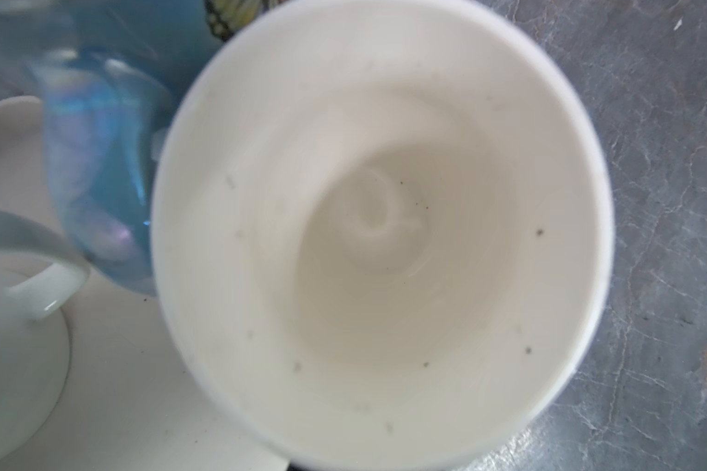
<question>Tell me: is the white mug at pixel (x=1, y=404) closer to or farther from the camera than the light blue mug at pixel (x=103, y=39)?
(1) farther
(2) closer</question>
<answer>1</answer>
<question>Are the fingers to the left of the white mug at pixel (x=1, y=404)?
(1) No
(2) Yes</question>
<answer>1</answer>
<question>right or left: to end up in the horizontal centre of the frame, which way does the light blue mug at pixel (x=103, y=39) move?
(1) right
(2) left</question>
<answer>1</answer>
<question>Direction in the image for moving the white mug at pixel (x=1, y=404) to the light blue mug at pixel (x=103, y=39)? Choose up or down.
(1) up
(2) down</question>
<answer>1</answer>
